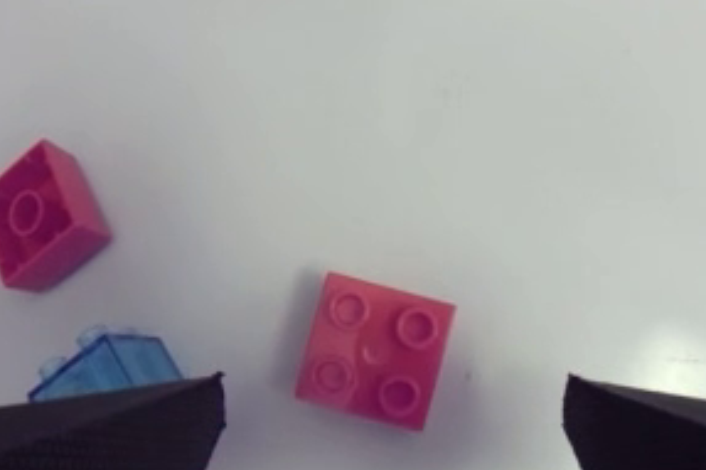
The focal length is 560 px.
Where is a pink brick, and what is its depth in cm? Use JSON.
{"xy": [382, 328], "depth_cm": 12.9}
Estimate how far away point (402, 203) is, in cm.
15.4
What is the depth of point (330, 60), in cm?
16.1
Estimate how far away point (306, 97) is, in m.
0.16
